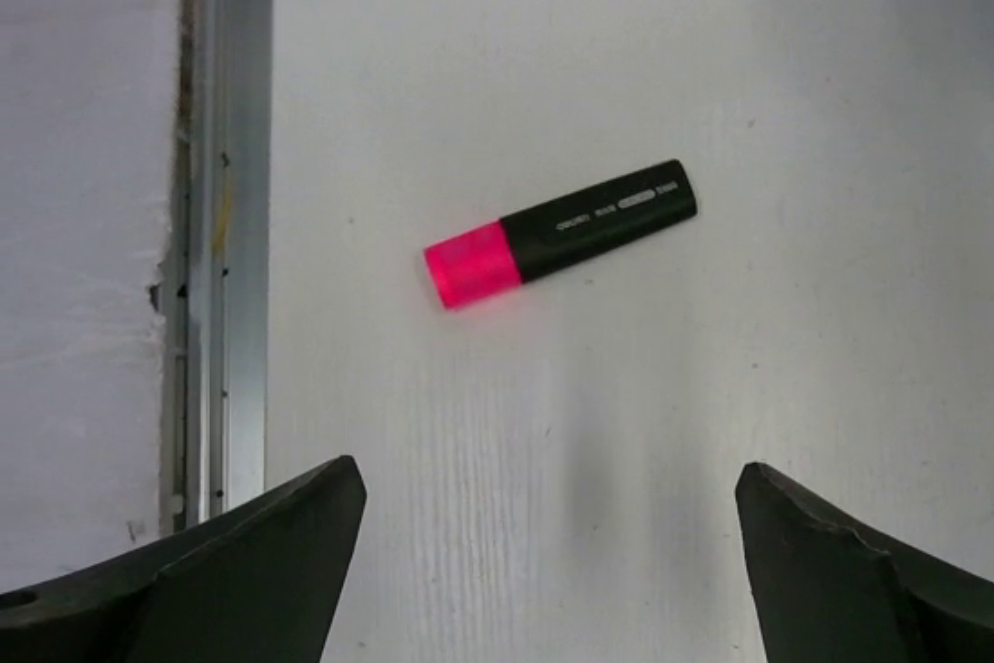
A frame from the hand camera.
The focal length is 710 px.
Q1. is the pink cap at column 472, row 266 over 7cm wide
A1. No

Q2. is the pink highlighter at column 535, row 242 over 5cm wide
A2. No

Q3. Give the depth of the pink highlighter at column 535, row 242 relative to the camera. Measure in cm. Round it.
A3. About 27cm from the camera.

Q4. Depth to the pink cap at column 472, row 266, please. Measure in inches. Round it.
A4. I'd say 11in.

